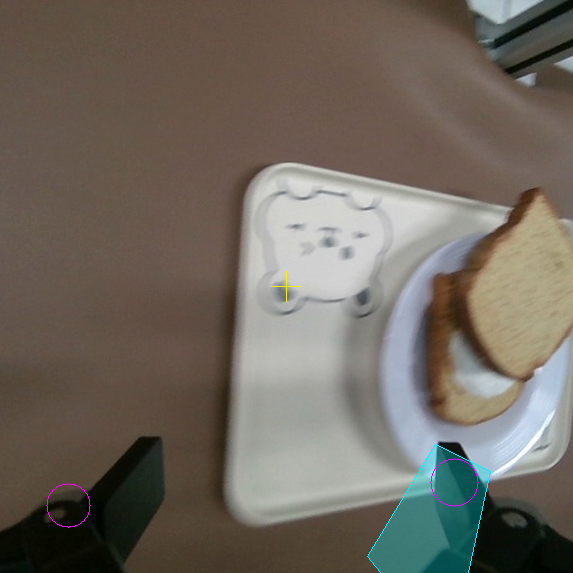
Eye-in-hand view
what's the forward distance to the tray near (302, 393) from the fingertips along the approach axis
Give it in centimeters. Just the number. 19.4
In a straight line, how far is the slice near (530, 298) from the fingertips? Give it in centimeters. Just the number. 28.7
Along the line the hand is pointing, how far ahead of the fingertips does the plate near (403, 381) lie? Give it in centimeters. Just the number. 23.2
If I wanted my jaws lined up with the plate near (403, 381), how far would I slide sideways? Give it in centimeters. 7.4 to the right
